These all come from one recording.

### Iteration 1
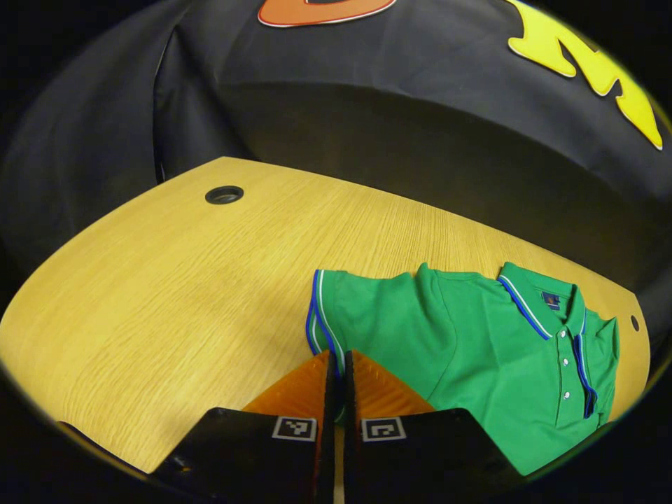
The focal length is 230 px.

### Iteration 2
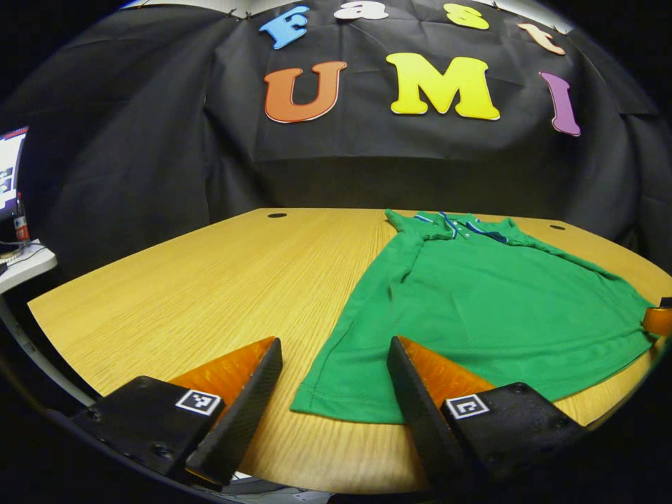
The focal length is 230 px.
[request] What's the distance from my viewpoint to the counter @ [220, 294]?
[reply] 22.0 centimeters
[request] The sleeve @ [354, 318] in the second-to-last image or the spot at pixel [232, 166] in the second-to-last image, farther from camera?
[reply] the spot at pixel [232, 166] in the second-to-last image
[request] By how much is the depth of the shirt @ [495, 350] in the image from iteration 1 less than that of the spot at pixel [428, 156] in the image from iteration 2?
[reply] 43.7 centimeters
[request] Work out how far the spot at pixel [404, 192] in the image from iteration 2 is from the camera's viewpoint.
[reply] 63.3 centimeters
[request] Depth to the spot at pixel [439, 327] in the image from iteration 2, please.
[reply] 16.2 centimeters
